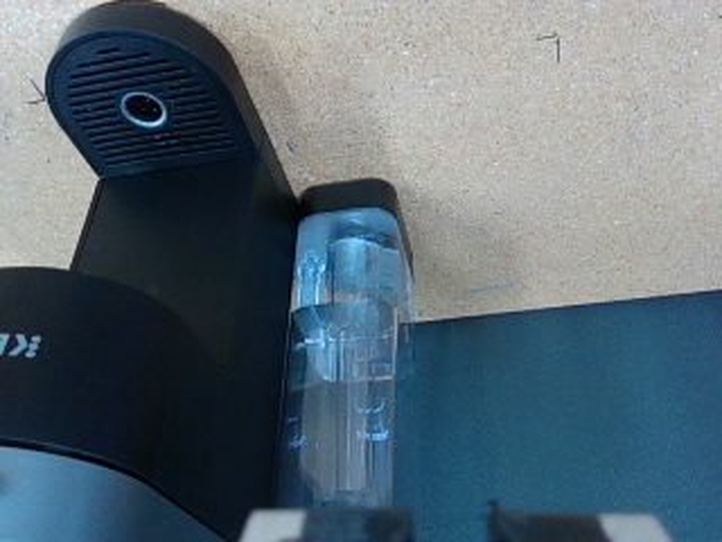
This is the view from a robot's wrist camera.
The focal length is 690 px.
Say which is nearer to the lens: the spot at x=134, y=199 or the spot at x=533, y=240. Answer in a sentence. When the spot at x=134, y=199 and the spot at x=533, y=240 are compared by distance to the camera, the closer is the spot at x=134, y=199.
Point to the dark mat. x=587, y=418
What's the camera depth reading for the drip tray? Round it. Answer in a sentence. The drip tray has a depth from the camera of 17 inches.
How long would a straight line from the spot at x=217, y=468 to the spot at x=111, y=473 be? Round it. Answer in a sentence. The actual distance between the spot at x=217, y=468 and the spot at x=111, y=473 is close to 3 inches.
